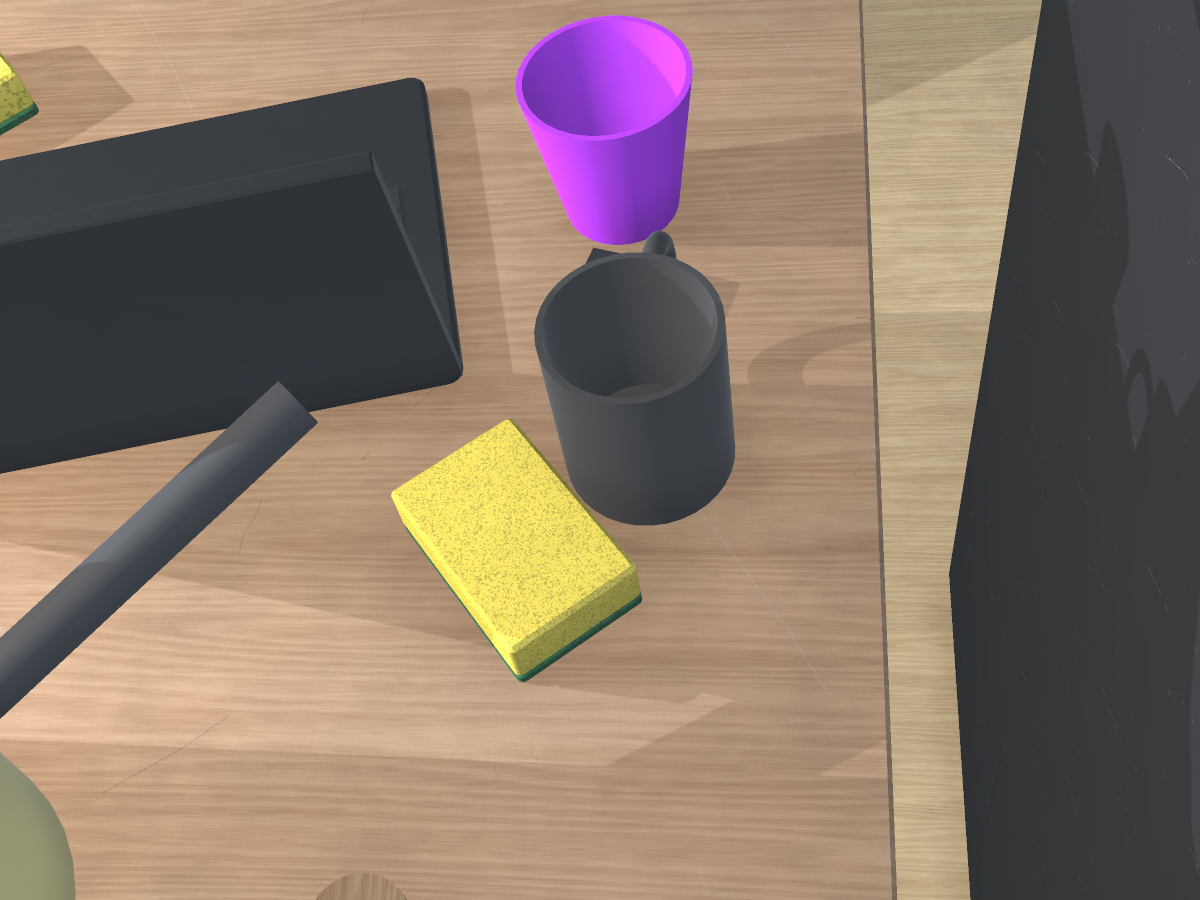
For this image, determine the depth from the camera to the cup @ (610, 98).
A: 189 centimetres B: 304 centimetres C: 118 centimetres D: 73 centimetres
D
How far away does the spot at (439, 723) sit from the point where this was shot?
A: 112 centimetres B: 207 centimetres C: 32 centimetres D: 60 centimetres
D
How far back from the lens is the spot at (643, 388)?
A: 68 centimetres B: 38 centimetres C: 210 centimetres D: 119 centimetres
A
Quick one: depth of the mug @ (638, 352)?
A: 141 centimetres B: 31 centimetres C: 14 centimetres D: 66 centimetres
D
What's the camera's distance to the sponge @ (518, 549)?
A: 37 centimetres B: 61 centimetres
B
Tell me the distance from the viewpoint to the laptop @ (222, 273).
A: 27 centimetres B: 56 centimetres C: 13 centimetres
B
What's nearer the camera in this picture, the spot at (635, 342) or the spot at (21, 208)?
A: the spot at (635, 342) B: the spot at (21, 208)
A
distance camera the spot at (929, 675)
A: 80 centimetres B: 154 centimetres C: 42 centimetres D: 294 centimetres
B
